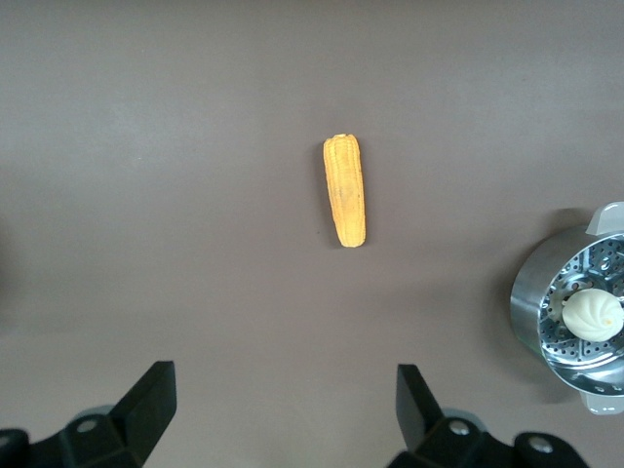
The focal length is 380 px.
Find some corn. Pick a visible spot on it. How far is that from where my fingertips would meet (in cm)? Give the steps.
Where the fingertips would meet: at (289, 372), depth ~ 16.4 cm
Corn: at (341, 150), depth ~ 50.0 cm
Ahead = object depth - fingertip depth = 50.0 - 16.4 = 33.6 cm
Right of the fingertips ~ 4.7 cm
Down from the fingertips ~ -17.2 cm
Distance = sqrt(ahead**2 + right**2 + down**2) = sqrt(33.6**2 + 4.7**2 + (-17.2)**2) = 38.0 cm
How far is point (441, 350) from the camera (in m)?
0.60
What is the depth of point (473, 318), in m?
0.59
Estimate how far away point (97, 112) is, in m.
0.53
